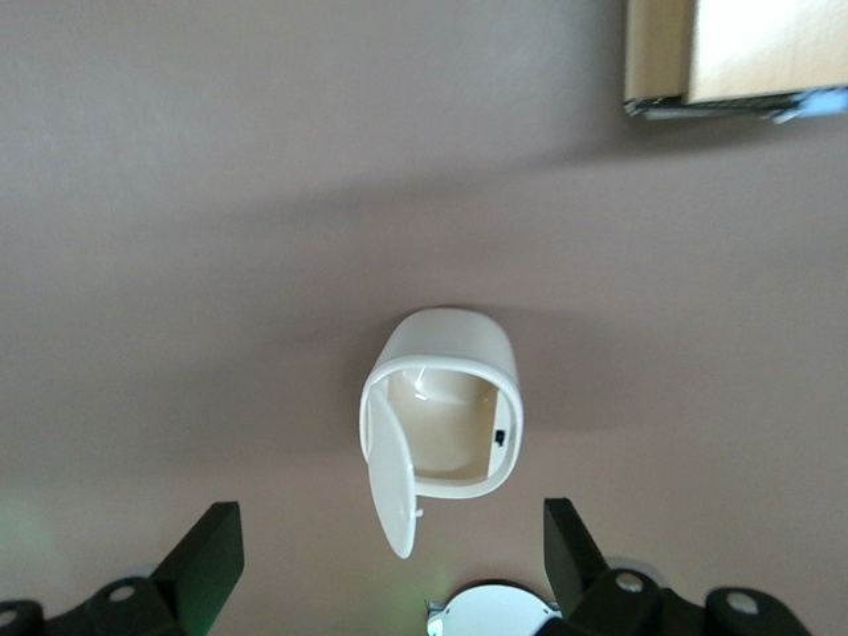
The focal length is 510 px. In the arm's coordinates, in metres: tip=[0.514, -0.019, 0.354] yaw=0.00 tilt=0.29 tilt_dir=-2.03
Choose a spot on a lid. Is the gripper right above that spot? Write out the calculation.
Lid: at (390, 457)
Where the gripper would land: (469, 231)
Offset right in the picture ≈ -0.056 m
Offset up in the picture ≈ -0.160 m
Picture right, in the arm's axes = (cos(yaw), sin(yaw)) = (cos(0.00), sin(0.00)) = (1.000, 0.000)
Picture up, in the arm's axes = (-sin(yaw), cos(yaw)) = (0.000, 1.000)
Move = offset right × picture right + offset up × picture up = -0.056 × (1.000, 0.000) + (-0.160) × (0.000, 1.000) = (-0.056, -0.160) m
Target = tip + move = (0.514, -0.019) + (-0.056, -0.160) = (0.458, -0.179) m
Length of the move = √((-0.056)² + (-0.160)²) = 0.170 m
Lined up (within 0.02 m)? 0.170 ≥ 0.02, so no
